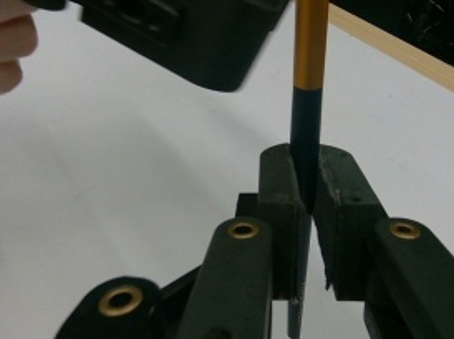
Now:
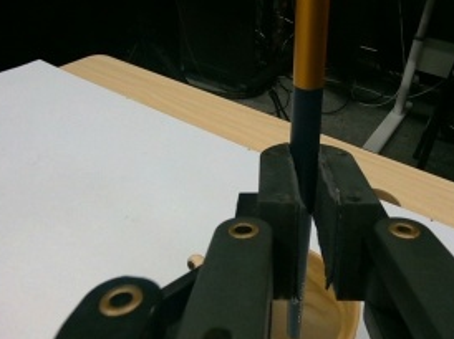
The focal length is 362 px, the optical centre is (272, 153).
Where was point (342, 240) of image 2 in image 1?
on the gripper
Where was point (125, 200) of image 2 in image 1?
[384, 141]
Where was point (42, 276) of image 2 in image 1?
hidden
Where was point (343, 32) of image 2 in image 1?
out of view
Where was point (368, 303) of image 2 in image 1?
on the gripper
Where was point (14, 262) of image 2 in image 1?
hidden
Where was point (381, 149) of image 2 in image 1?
out of view
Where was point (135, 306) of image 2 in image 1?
on the gripper
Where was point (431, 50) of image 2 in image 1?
out of view
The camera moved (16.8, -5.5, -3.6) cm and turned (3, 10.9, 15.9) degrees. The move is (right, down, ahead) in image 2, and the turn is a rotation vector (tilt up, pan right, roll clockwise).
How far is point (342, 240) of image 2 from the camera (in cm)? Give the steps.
Same point in image 1: it moves with the camera, so can't triangulate
Estimated depth ≈ 7.7 cm
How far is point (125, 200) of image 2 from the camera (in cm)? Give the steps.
Same point in image 1: (384, 141)
Lens distortion: small
Without the rotation = (384, 141) rotated by (-3, -10.9, -15.9) degrees = (308, 140)
Disparity in x = 308 − 125 = 183 px
Pixels from centre = 308 − 272 = 36 px
Depth = (focal length × move right − pixels from centre × move ahead) ÷ disparity = (362 × 16.8 − 36 × (-3.6)) ÷ 183 = (6081.6 − (-129.6)) ÷ 183 = 6211.2 ÷ 183 = 33.9 cm
